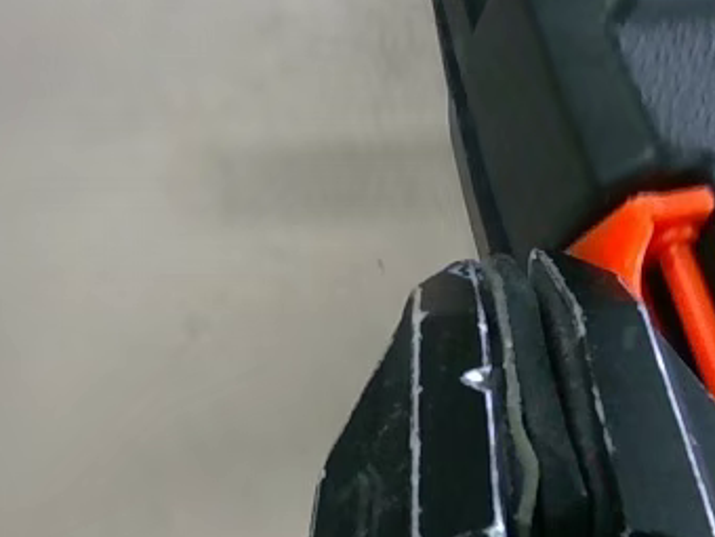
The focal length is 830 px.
What is the distance between the camera and the spot at column 211, row 331? Tell me briefly.
It's about 0.148 m away.
Need to know how much deeper the spot at column 114, row 302 is than the spot at column 598, row 390. Tell me briefly.
Around 0.082 m deeper.
From the camera, how far is the orange latch at column 690, row 295? Tell me briefly.
Approximately 0.096 m.
In this image, is the spot at column 301, row 41 over 0.11 m away from the camera?
yes
Work out how far the spot at column 211, row 15 is from the camera's viewpoint. Tell me briefly.
I'd say 0.167 m.
